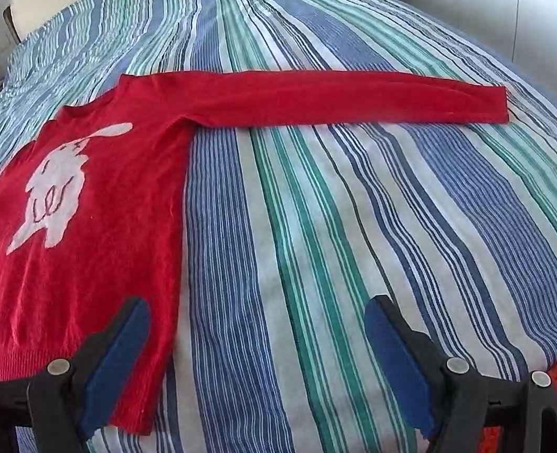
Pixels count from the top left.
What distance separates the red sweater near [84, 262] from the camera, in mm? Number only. 227
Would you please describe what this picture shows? A red sweater with a white animal-like design lies on a striped cloth in white, blue and green, with two dark gripper fingers with blue pads in the foreground.
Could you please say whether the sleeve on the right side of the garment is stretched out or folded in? The sleeve is stretched out flat to the side.
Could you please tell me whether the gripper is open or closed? The gripper is open.
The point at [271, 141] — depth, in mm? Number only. 286
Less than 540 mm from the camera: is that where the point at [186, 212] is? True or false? true
